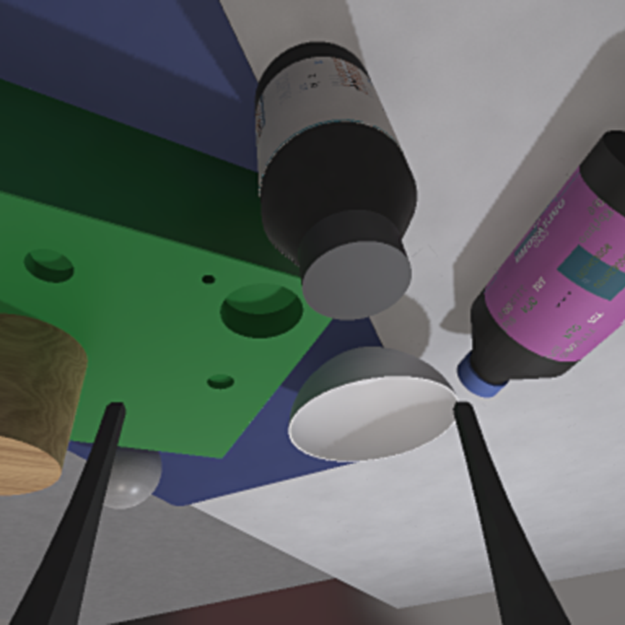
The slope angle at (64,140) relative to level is 90 deg.
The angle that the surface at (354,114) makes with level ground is 90 deg.
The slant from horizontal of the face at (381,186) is 61 deg.
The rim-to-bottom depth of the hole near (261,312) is 0.014 metres.
